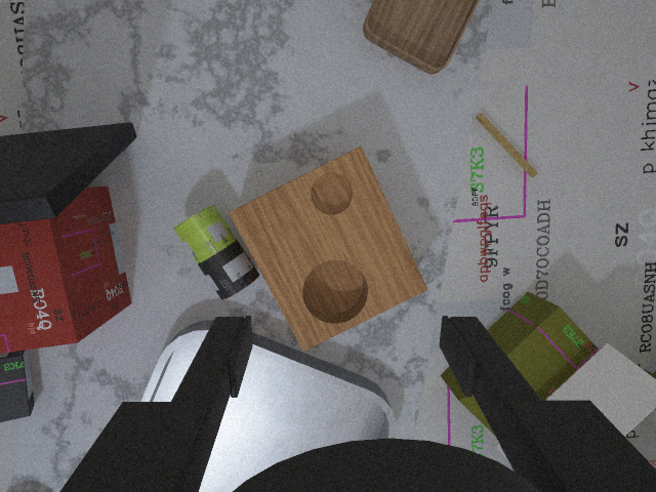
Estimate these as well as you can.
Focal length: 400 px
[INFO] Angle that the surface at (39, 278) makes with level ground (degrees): 0
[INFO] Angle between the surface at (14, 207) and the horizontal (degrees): 23
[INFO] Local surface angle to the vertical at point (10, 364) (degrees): 66
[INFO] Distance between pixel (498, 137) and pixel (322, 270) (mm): 168
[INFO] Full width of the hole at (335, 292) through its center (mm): 45
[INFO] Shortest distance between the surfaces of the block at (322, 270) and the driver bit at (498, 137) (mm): 95
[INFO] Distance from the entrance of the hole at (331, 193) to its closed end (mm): 6
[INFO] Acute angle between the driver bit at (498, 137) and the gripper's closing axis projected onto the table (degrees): 43
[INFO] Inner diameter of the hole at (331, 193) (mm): 28
